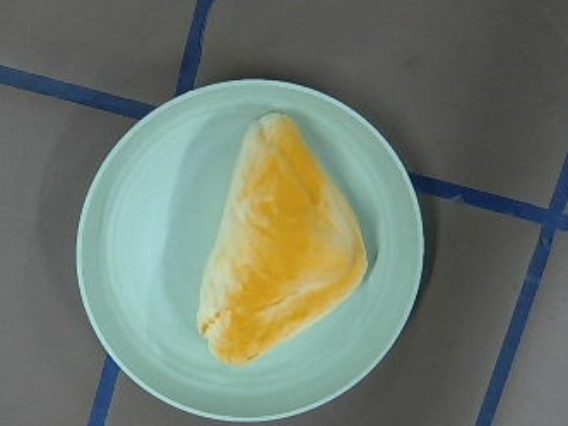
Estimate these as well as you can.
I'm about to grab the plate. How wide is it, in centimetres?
20.1 cm
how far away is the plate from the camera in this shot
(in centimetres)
46.3 cm
